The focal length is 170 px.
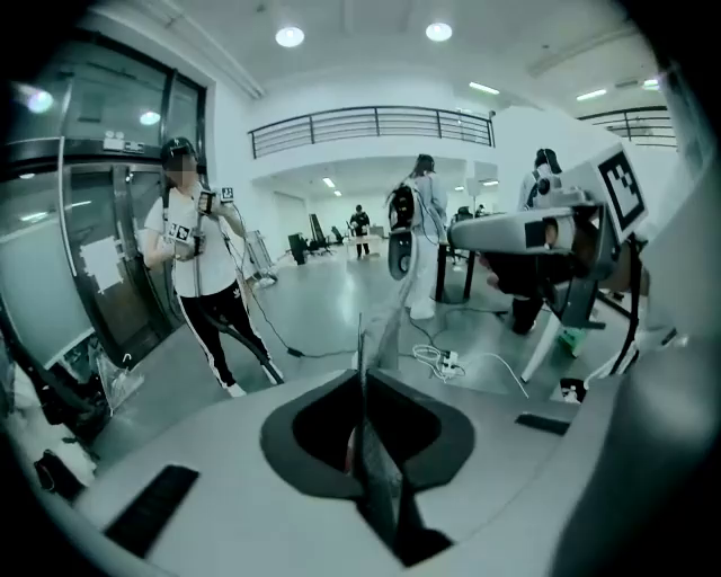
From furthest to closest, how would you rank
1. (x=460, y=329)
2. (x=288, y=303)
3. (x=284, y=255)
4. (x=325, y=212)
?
(x=325, y=212) > (x=284, y=255) > (x=288, y=303) > (x=460, y=329)

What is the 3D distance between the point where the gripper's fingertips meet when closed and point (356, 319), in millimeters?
1691

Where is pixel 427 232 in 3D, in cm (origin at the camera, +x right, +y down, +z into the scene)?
(59.4, -48.7, 144.7)

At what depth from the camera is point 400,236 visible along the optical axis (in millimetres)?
1535

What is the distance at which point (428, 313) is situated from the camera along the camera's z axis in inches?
66.95

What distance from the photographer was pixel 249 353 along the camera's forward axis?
1358mm

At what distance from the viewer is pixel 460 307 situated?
1776 mm

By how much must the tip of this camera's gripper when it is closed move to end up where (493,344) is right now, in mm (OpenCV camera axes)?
(1098, 433, 1066)

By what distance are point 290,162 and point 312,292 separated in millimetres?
3012

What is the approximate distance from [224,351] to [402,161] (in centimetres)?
480.8

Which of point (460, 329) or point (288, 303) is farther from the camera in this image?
point (288, 303)

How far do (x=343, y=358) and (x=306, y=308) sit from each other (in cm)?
102.7

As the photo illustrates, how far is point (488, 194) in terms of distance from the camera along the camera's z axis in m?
5.211

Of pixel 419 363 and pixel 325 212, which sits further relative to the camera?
pixel 325 212

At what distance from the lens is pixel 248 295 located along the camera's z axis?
2.630 metres

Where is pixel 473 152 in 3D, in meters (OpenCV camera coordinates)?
(2.690, -3.224, 3.021)

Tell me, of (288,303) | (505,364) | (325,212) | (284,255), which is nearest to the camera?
(505,364)

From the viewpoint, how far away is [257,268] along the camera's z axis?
11.018 feet

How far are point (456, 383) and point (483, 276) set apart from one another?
2250 millimetres

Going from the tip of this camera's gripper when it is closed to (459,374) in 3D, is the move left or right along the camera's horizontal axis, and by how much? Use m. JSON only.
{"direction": "right", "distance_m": 0.661}

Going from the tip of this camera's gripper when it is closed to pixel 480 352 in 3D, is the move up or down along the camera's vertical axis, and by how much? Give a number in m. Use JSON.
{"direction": "down", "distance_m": 0.469}

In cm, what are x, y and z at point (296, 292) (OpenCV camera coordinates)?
(-103.9, 9.7, 261.8)

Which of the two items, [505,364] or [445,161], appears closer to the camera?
[505,364]

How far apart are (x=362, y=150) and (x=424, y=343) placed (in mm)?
3881

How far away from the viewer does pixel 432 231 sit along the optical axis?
1.440 metres

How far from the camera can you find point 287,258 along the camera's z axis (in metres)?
4.856

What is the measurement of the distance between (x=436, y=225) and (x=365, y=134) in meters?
3.292
